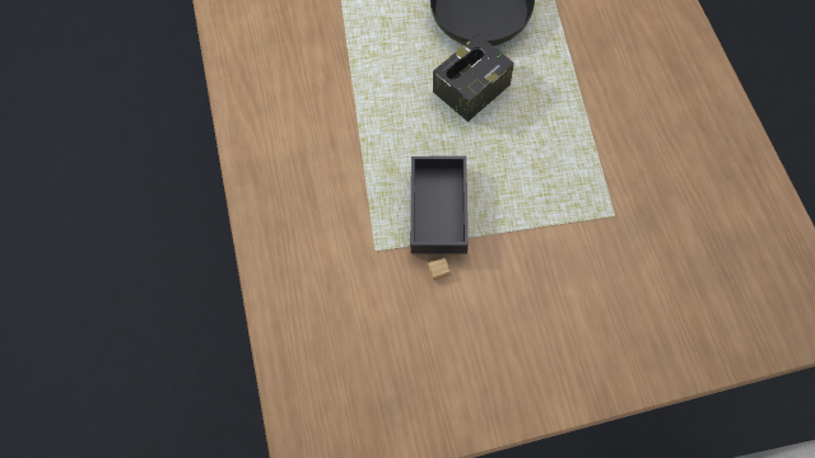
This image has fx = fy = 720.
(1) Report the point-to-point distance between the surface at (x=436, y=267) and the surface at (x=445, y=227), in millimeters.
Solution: roughly 54 millimeters
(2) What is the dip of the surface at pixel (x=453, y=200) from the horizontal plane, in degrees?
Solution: roughly 0 degrees
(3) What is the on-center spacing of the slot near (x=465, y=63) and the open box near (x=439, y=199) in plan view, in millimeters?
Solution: roughly 177 millimeters
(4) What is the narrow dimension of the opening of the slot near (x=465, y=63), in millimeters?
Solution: roughly 17 millimeters
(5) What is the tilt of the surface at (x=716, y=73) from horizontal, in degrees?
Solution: roughly 0 degrees
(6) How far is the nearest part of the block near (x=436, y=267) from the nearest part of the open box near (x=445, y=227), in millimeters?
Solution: roughly 7 millimeters
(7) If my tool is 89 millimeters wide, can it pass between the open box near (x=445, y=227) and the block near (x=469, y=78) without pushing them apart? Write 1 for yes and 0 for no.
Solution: 0
